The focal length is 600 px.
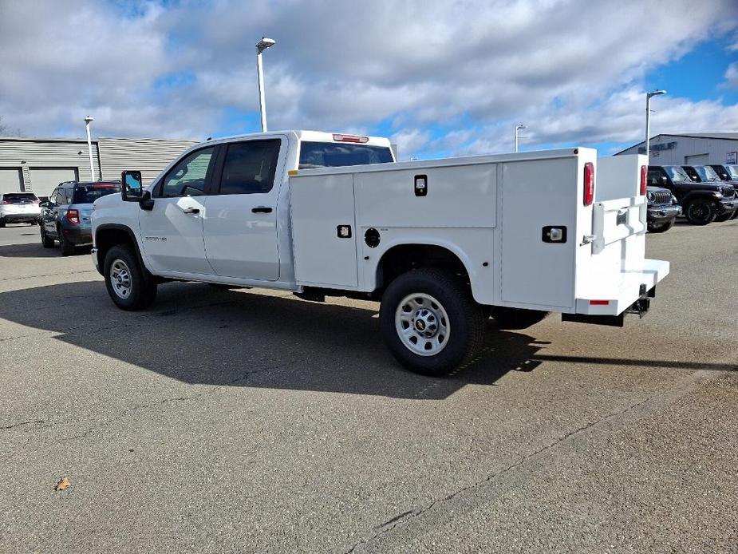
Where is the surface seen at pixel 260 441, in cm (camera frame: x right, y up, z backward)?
(-69, -104, -381)

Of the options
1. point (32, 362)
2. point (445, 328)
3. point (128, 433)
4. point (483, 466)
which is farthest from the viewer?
point (32, 362)

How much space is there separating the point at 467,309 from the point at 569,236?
38.3 inches

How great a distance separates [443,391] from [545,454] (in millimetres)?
1167

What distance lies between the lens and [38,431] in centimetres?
410

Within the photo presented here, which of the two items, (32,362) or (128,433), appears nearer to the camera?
(128,433)

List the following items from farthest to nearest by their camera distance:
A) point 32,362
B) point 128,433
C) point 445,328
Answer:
point 32,362, point 445,328, point 128,433

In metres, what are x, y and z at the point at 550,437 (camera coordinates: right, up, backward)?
(1.13, -1.00, -3.74)

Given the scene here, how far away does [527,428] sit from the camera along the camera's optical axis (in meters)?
3.88

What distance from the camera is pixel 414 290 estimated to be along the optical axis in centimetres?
477

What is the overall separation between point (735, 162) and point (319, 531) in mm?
51285

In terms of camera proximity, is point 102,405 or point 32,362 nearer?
point 102,405

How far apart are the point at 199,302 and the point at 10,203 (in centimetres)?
2538

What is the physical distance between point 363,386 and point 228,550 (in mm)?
2150

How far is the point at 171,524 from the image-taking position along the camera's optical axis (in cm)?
292

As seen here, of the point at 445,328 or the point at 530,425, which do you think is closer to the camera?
the point at 530,425

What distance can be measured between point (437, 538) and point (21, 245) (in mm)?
19280

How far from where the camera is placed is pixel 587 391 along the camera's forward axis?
177 inches

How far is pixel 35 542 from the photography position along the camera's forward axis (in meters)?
2.82

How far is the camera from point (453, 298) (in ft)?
15.0

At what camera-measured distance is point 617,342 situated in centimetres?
579

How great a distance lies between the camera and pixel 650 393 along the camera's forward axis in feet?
14.5

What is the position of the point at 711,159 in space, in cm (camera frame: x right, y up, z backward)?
(2670, 918, -4691)
